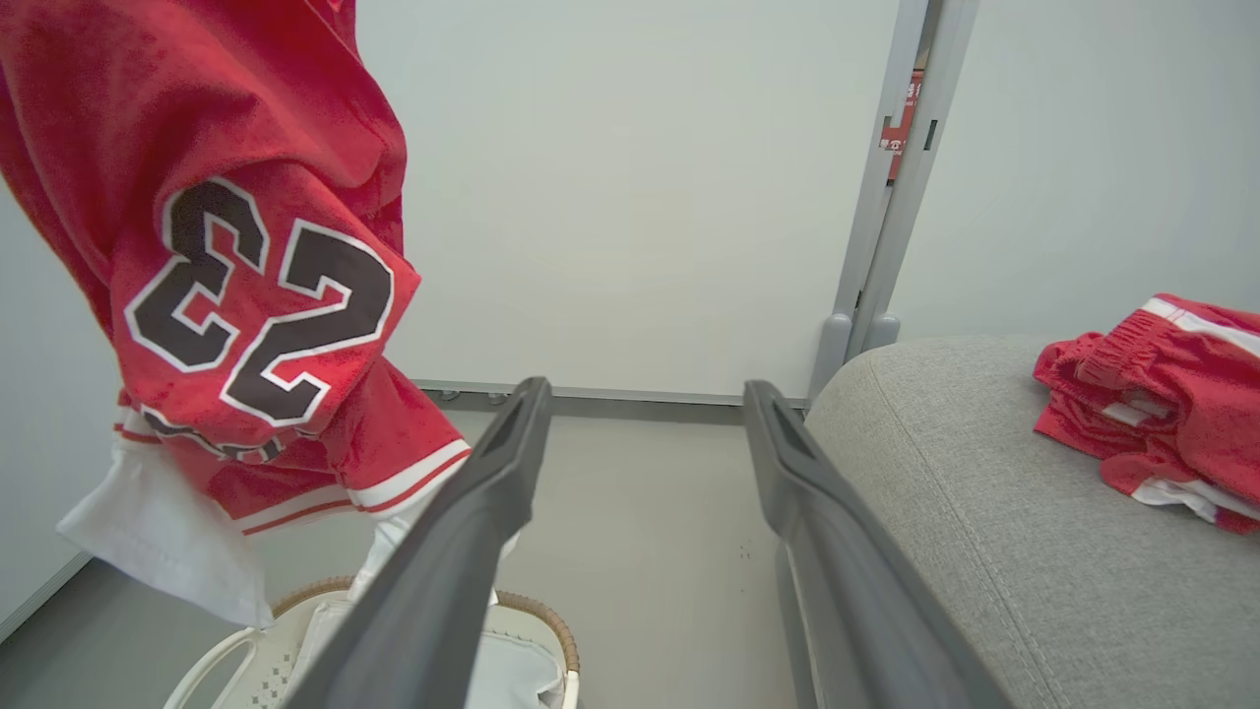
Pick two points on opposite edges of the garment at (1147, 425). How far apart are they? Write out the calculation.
Actual size ≈ 11.0 cm
Endpoints: (1147, 302), (1147, 502)
Apparent size = 502 - 302 = 200 px
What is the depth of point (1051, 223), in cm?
62.1
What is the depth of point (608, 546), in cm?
68.3
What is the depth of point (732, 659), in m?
0.548
